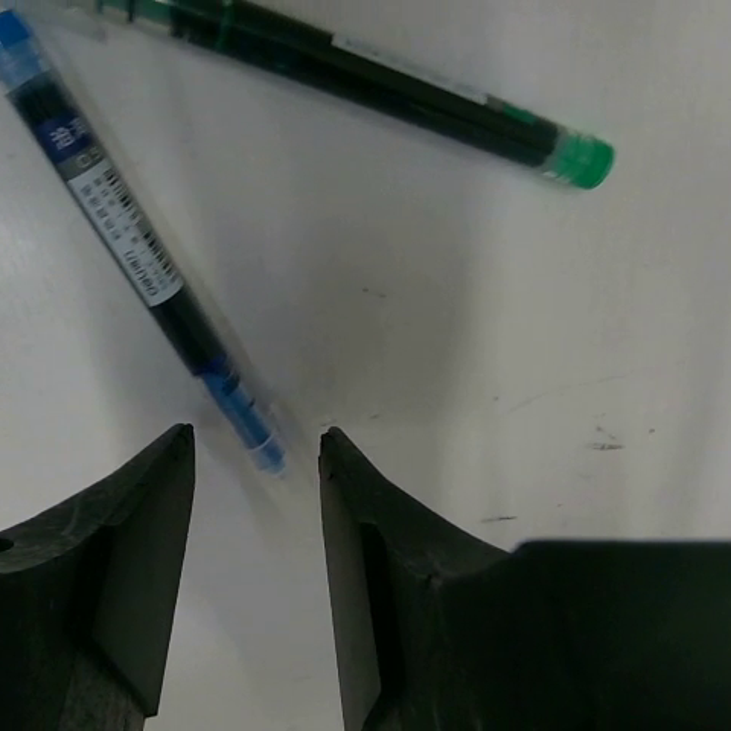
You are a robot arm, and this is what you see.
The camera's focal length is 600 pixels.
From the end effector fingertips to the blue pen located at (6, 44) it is 3.8 in.
